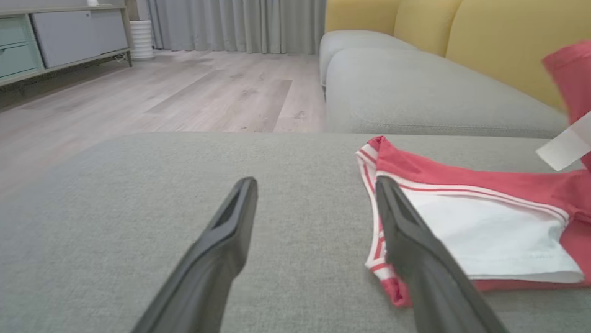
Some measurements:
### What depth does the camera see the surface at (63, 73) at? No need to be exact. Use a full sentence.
The depth of the surface at (63, 73) is 246 centimeters.

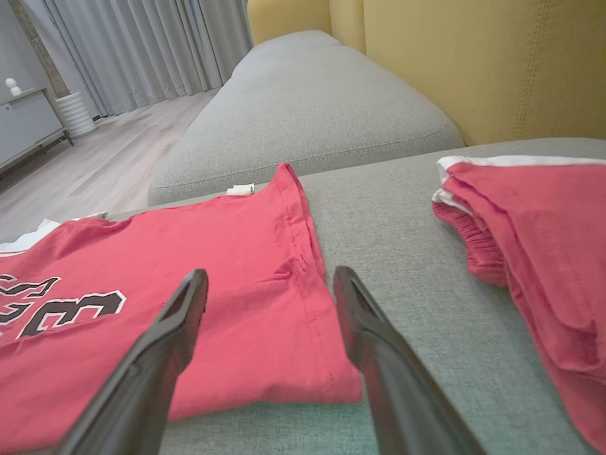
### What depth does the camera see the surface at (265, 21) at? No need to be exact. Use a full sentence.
The depth of the surface at (265, 21) is 230 centimeters.

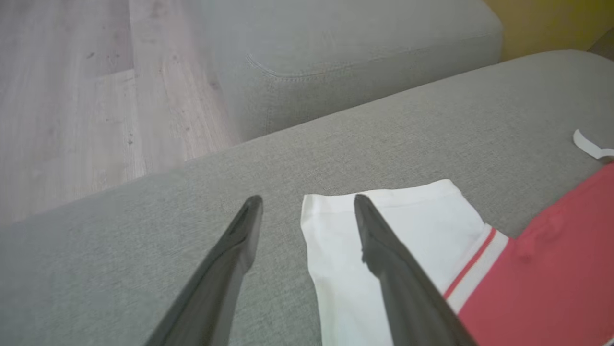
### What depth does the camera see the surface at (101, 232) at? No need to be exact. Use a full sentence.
The depth of the surface at (101, 232) is 19 centimeters.

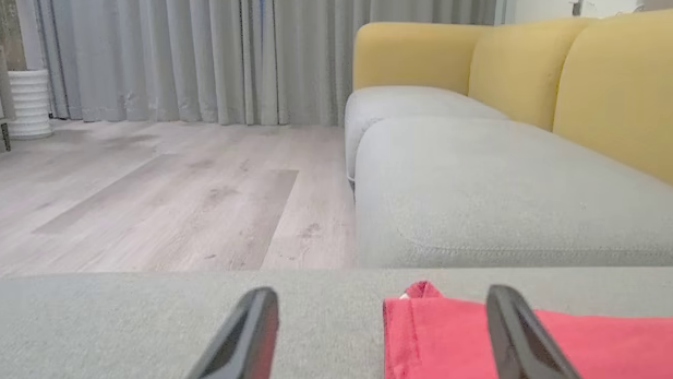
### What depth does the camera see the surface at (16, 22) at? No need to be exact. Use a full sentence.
The depth of the surface at (16, 22) is 305 centimeters.

